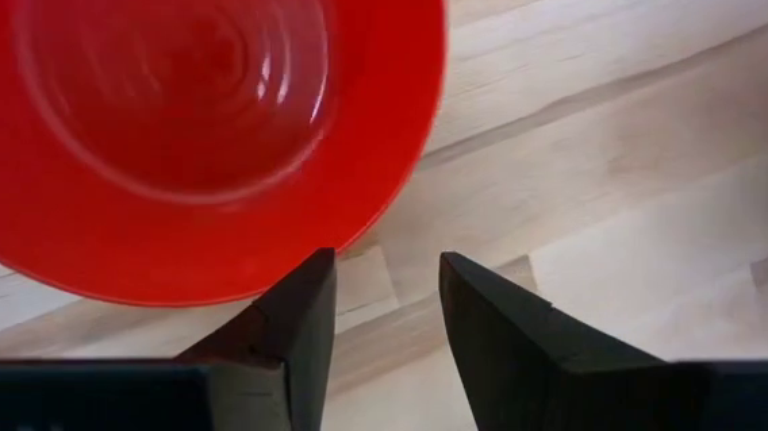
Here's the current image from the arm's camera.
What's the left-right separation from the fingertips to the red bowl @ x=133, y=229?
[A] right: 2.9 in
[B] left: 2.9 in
[B] left: 2.9 in

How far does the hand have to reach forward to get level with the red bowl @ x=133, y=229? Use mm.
21 mm

